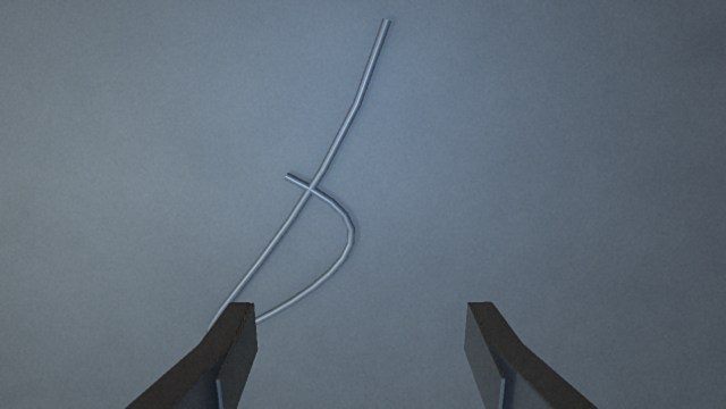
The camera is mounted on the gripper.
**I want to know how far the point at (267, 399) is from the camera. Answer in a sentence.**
By my estimate, the point at (267, 399) is 37.8 centimetres from the camera.

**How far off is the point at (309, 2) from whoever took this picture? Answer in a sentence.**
The depth at the point at (309, 2) is 28.0 centimetres.

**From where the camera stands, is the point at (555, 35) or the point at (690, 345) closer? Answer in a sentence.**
In the depth comparison of the point at (555, 35) and the point at (690, 345), the closer one is the point at (555, 35).

